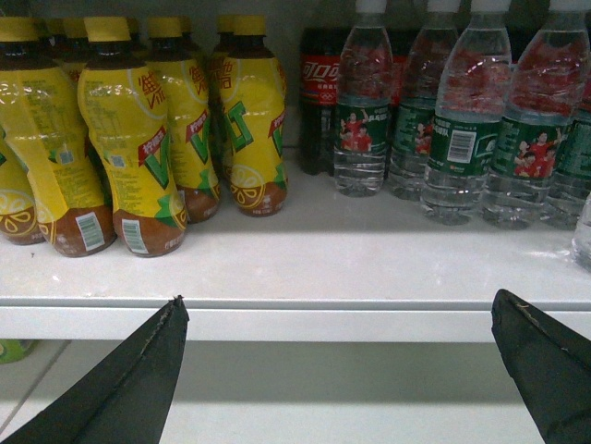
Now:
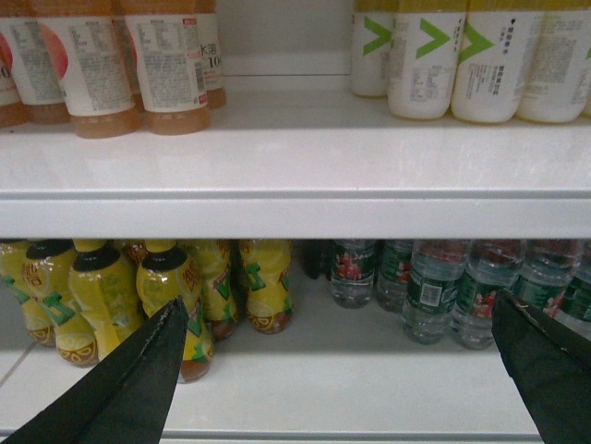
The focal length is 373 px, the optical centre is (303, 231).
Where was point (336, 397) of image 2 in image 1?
[342, 270]
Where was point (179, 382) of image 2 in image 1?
[141, 254]
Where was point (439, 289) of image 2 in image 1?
[472, 135]
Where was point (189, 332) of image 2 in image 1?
[151, 176]
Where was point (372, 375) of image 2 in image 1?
[387, 251]
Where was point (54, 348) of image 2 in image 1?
out of view
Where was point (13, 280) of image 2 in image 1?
out of view
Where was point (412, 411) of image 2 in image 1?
[441, 282]
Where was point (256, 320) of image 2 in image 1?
[241, 193]
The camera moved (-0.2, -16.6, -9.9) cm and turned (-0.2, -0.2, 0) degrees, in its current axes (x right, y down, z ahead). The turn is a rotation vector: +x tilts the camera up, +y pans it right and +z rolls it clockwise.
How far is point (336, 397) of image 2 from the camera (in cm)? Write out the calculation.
Same point in image 1: (342, 270)
Lens distortion: small
Corrected for the turn = (342, 270) rotated by (0.2, 0.2, 0) degrees = (343, 269)
Shift in y = 269 - 397 = -128 px
Pixels from centre = 269 - 231 = 38 px
Depth = (focal length * move down - pixels from centre * move ahead) / shift = (373 * (-16.6) - 38 * (-9.9)) / (-128) = (-6191.8 - (-376.2)) / (-128) = -5815.6 / (-128) = 45.4 cm
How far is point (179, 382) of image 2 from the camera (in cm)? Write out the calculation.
Same point in image 1: (141, 254)
Lens distortion: small
Corrected for the turn = (141, 254) rotated by (0.2, 0.2, 0) degrees = (143, 253)
Shift in y = 253 - 382 = -129 px
Pixels from centre = 253 - 231 = 22 px
Depth = (focal length * move down - pixels from centre * move ahead) / shift = (373 * (-16.6) - 22 * (-9.9)) / (-129) = (-6191.8 - (-217.8)) / (-129) = -5974 / (-129) = 46.3 cm
